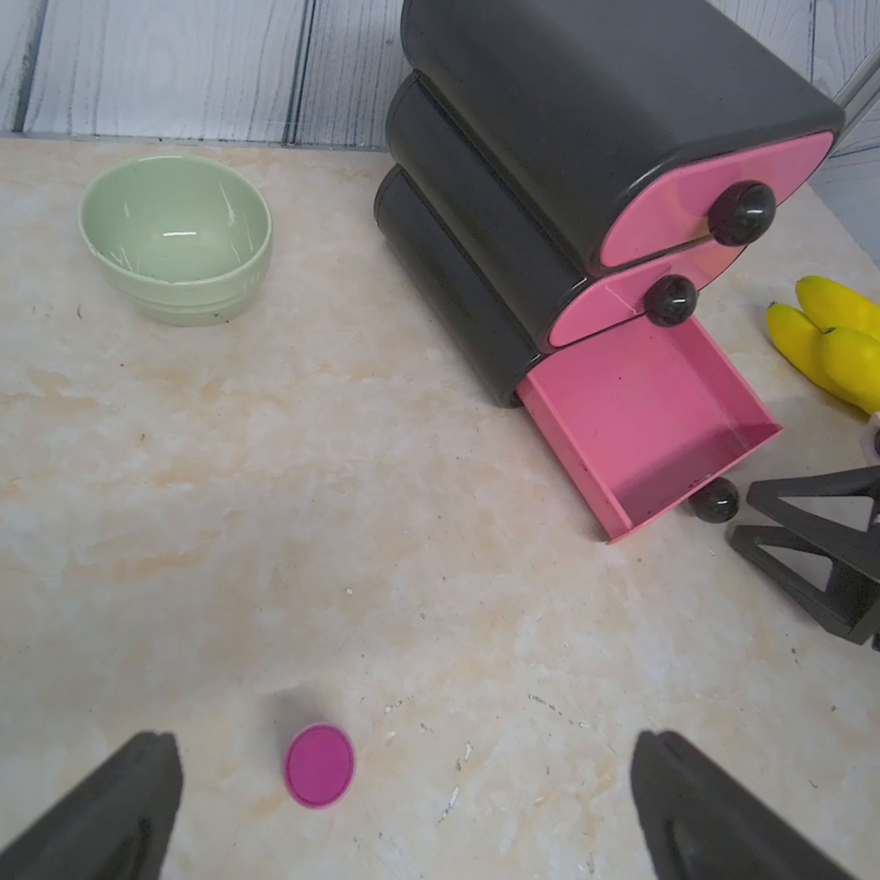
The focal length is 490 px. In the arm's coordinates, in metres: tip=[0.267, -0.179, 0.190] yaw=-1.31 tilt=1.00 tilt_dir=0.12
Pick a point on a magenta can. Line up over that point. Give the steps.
Magenta can: pixel (319, 765)
Spot straight below the gripper: (320, 753)
Gap right in the picture ~ 0.000 m
Gap up in the picture ~ -0.004 m
Picture right, in the arm's axes = (cos(yaw), sin(yaw)) = (cos(-1.31), sin(-1.31)) = (0.258, -0.966)
Picture up, in the arm's axes = (-sin(yaw), cos(yaw)) = (0.966, 0.258)
Move = gap right * picture right + gap up * picture up = 0.000 * (0.258, -0.966) + (-0.004) * (0.966, 0.258) = (-0.004, -0.001) m
Target = tip + move = (0.267, -0.179) + (-0.004, -0.001) = (0.263, -0.180) m
Distance to move = sqrt((-0.004)**2 + (-0.001)**2) = 0.004 m
Lined up before moving (within 0.02 m)? 0.004 < 0.02, so yes
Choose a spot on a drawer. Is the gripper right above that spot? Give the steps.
Drawer: pixel (547, 153)
Spot straight below the gripper: (320, 753)
Gap right in the picture ~ 0.084 m
Gap up in the picture ~ 0.245 m
Picture right, in the arm's axes = (cos(yaw), sin(yaw)) = (cos(-1.31), sin(-1.31)) = (0.258, -0.966)
Picture up, in the arm's axes = (-sin(yaw), cos(yaw)) = (0.966, 0.258)
Move = gap right * picture right + gap up * picture up = 0.084 * (0.258, -0.966) + 0.245 * (0.966, 0.258) = (0.258, -0.018) m
Target = tip + move = (0.267, -0.179) + (0.258, -0.018) = (0.525, -0.197) m
Distance to move = sqrt(0.258**2 + (-0.018)**2) = 0.259 m
Lined up (within 0.02 m)? 0.259 >= 0.02, so no
